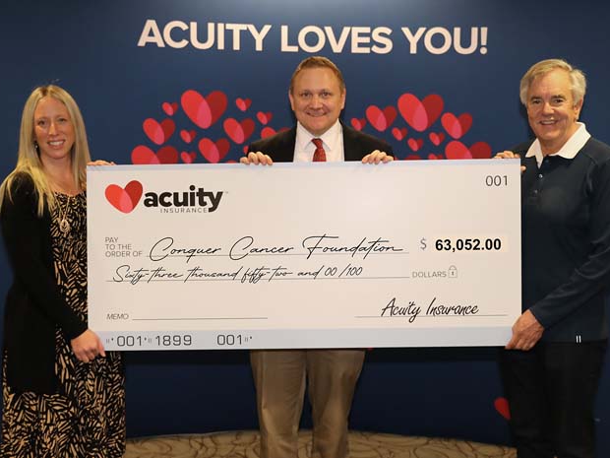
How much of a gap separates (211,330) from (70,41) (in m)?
1.63

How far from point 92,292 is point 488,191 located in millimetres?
1456

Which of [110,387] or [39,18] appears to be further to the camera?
[39,18]

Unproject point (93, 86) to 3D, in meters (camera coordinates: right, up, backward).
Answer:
(-1.01, 0.68, -3.09)

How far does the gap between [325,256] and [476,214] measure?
567 millimetres

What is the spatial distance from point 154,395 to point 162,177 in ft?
5.10

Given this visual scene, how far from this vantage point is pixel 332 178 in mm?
2329

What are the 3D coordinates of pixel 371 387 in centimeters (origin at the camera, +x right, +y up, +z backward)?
(36, -85, -343)

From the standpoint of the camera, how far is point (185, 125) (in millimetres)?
3156

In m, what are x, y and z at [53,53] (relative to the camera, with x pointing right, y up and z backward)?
(-1.18, 0.82, -3.04)

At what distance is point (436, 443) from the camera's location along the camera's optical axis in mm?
3410

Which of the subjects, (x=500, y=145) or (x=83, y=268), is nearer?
(x=83, y=268)

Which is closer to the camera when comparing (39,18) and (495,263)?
(495,263)

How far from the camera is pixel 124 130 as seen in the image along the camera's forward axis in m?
3.13

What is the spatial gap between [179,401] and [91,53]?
5.97 feet

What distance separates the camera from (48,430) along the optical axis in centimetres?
225

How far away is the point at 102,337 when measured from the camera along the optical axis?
2293 mm

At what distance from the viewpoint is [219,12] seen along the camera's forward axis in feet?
10.1

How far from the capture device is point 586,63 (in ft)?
10.0

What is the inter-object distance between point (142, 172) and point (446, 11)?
1715mm

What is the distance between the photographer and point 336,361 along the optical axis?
2430mm
